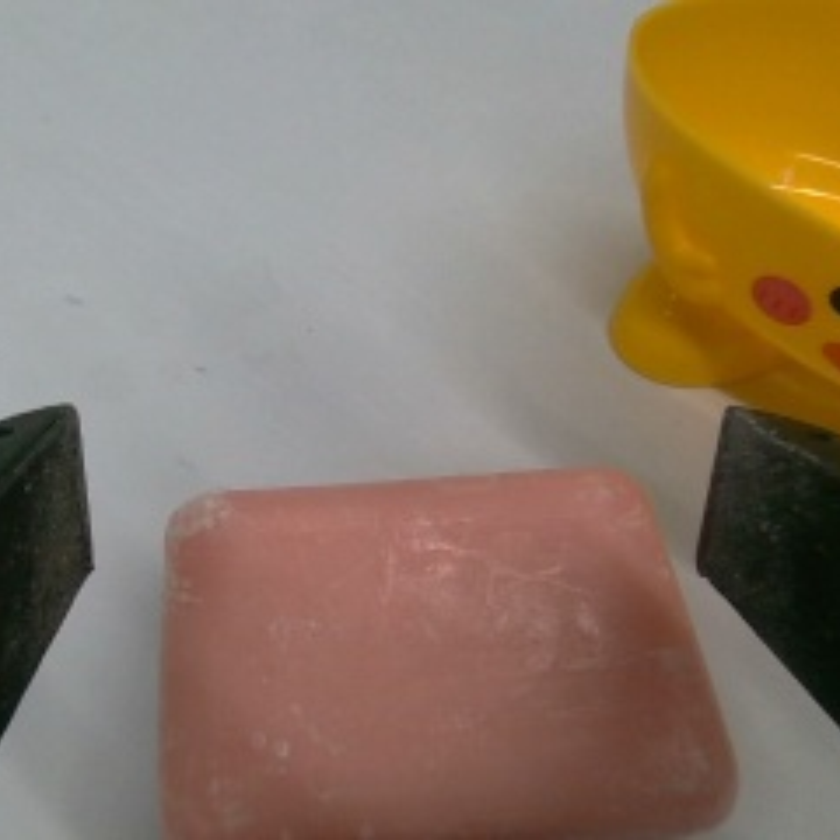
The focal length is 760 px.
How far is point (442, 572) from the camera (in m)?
0.109
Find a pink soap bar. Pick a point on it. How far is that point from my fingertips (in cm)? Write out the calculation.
Where the fingertips would meet: pixel (391, 464), depth: about 11.2 cm
Pink soap bar: pixel (439, 677), depth: about 10.2 cm
Forward = object depth - fingertip depth = 10.2 - 11.2 = -1.0 cm
Right of the fingertips: about 0.6 cm
Down from the fingertips: about 2.8 cm
Total distance = sqrt(forward^2 + right^2 + down^2) = sqrt((-1.0)^2 + 0.6^2 + 2.8^2) = 3.0 cm
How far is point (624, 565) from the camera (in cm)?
11.0
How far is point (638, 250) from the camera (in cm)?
18.3
